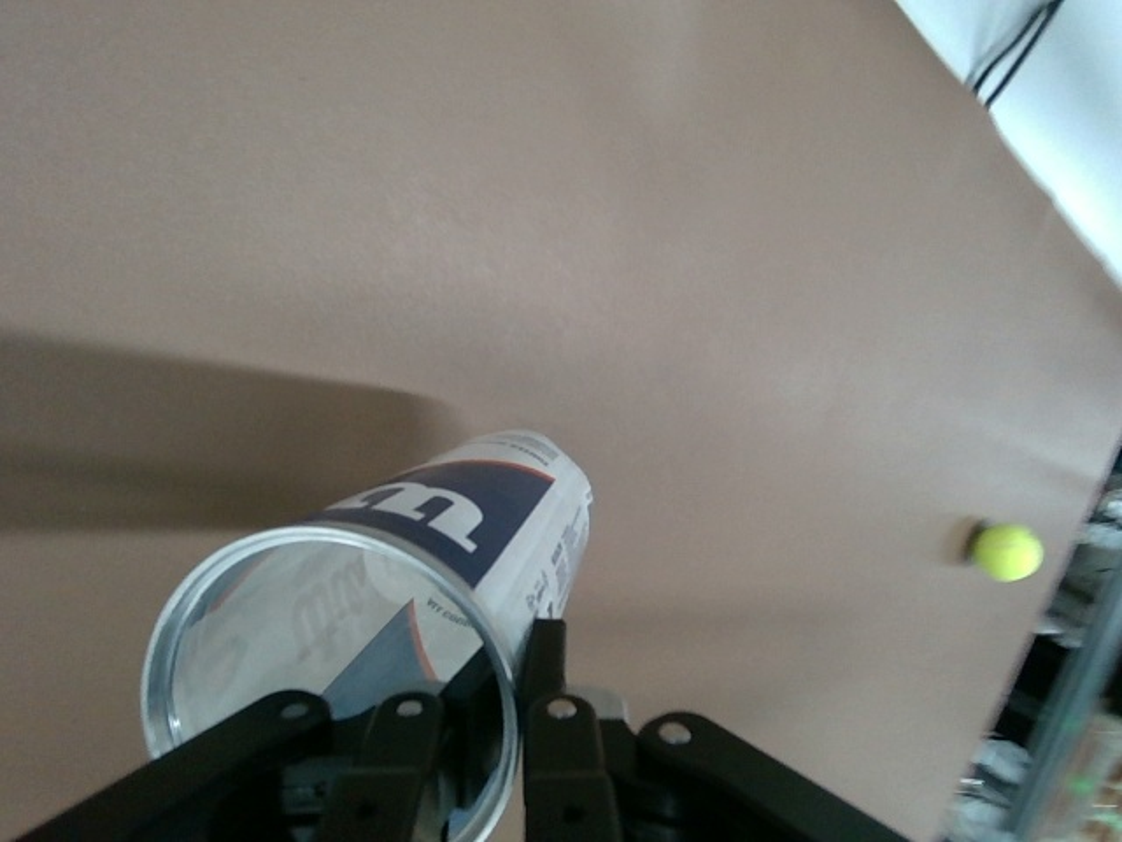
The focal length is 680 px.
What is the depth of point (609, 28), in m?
0.347
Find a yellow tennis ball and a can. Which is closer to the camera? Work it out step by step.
Yellow tennis ball: pixel (1007, 551), depth ≈ 78.4 cm
Can: pixel (363, 604), depth ≈ 21.4 cm
Comparison: 21.4 < 78.4
Closer: can
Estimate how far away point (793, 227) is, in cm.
47.2
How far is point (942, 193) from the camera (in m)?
0.565
